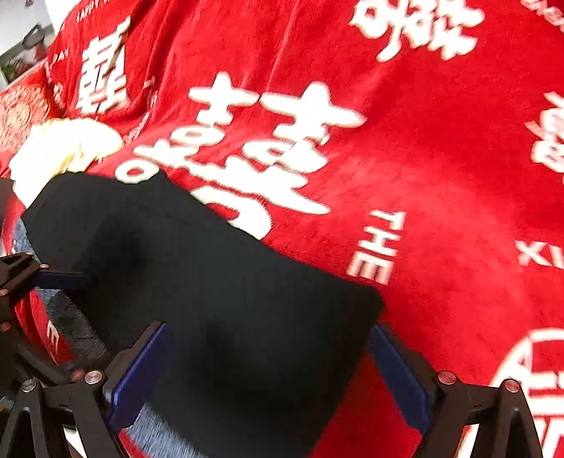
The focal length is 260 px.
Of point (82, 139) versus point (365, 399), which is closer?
point (365, 399)

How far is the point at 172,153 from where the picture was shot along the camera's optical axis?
37.8 centimetres

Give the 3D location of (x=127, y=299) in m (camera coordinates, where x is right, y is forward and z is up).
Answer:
(-0.129, 0.184, -0.057)

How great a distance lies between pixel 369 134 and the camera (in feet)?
1.089

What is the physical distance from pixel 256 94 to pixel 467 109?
0.325 m

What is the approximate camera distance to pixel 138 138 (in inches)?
19.07

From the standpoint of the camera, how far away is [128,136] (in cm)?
53.9

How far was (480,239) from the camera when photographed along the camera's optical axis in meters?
0.238

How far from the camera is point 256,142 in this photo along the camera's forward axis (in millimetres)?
372

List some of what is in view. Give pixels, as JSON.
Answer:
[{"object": "red embroidered cushion", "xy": [11, 115]}]

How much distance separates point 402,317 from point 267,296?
107 millimetres

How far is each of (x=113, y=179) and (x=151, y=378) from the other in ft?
1.016

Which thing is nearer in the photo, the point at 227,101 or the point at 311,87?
the point at 311,87

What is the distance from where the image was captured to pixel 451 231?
0.242 metres

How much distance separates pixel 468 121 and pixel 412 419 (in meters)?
0.366

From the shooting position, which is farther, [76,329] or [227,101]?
[227,101]

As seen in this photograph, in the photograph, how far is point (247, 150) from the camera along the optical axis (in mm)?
357

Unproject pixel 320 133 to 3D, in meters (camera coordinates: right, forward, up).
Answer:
(0.055, 0.356, 0.137)
